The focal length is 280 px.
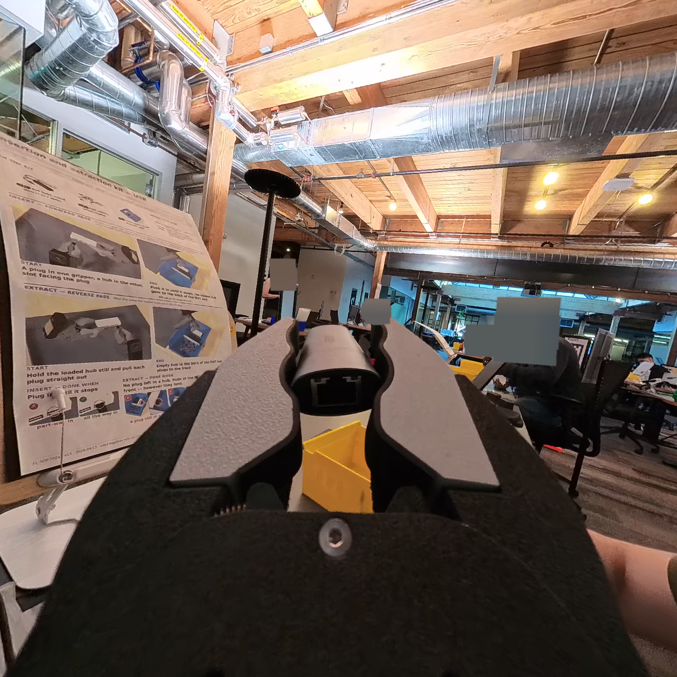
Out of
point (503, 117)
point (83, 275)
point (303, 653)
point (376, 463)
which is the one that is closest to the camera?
point (303, 653)

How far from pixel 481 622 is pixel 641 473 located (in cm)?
427.3

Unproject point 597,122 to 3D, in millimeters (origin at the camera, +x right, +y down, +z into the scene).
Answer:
(1712, -1428, 1878)

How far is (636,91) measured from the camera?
168.7 centimetres

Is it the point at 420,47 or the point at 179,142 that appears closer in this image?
the point at 420,47

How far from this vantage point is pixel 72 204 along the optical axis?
1.278 ft

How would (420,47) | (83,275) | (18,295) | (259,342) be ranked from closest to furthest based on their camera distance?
(259,342) < (18,295) < (83,275) < (420,47)

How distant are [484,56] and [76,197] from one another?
8.502ft

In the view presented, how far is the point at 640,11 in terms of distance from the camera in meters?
1.498

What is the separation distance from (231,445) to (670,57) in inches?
115.25

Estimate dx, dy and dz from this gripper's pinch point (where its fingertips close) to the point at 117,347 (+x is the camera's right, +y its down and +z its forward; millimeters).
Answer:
(-291, 21, 231)

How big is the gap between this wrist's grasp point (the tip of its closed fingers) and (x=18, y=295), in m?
0.376

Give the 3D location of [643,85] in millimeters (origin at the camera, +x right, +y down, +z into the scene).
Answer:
(1786, -1482, 1664)

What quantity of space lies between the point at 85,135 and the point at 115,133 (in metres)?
0.299

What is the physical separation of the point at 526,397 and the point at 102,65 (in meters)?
4.322

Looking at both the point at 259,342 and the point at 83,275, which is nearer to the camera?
the point at 259,342

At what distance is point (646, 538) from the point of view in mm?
1772

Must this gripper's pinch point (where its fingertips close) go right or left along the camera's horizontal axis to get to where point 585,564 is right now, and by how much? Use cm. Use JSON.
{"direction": "right", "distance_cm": 4.5}

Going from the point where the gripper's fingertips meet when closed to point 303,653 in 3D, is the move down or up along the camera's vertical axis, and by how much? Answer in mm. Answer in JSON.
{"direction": "down", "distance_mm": 50}

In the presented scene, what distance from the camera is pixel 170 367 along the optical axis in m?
0.431

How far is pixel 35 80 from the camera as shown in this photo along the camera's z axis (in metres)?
2.205

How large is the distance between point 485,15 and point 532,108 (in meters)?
0.619

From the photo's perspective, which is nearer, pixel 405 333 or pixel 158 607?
pixel 158 607

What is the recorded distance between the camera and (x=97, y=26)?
1828 millimetres

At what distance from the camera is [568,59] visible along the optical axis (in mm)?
2355

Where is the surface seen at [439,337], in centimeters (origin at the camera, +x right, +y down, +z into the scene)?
(85.0, -1.0, 238.9)

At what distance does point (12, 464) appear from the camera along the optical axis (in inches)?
11.05
